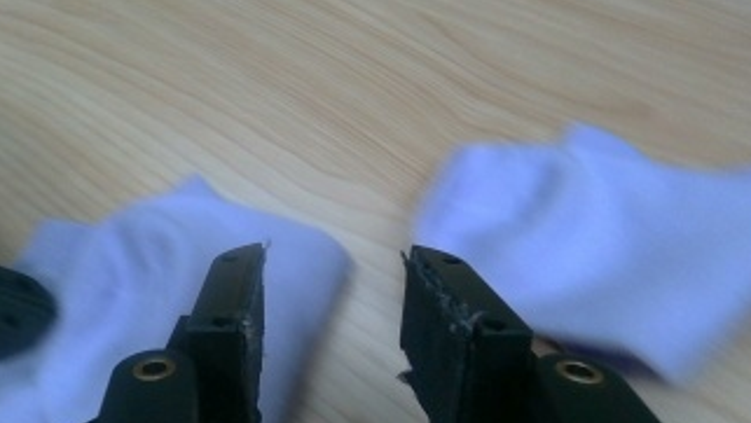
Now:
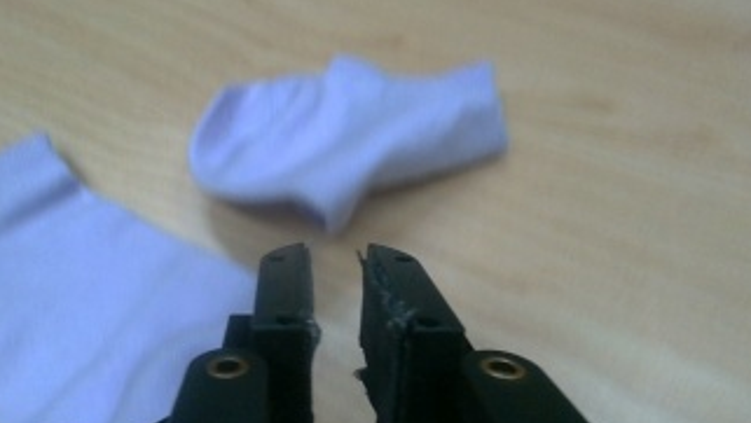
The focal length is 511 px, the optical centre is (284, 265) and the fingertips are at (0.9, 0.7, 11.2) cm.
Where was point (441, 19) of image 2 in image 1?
[698, 91]
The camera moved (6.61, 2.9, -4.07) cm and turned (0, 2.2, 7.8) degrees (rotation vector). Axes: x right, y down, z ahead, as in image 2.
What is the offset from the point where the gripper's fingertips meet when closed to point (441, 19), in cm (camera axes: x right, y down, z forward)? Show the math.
In image 1: (698, 91)
Lens distortion: small
Corrected for the turn = (698, 91) rotated by (0, -2.2, -7.8) degrees = (640, 44)
Parallax in x = 640 - 441 = 199 px
Pixels from centre = 640 - 284 = 356 px
Depth = (focal length · move right - pixels from centre · move ahead) / parallax = (511 · 6.61 - 356 · (-4.07)) / 199 = (3377.71 - (-1448.92)) / 199 = 4826.63 / 199 = 24.3 cm
Right of the camera = (x - centre x) · depth / focal length = (441 - 284) · 24.3 / 511 = 7.5 cm
Down from the camera = (y - centre y) · depth / focal length = (19 - 265) · 24.3 / 511 = -11.7 cm
From the fingertips = (right, down, depth) - fingertips = (7.5, -11.7, 24.3) - (0.9, 0.7, 11.2) = (6.6, -12.4, 13.1) cm
If I closed now, would that point be between the fingertips? no
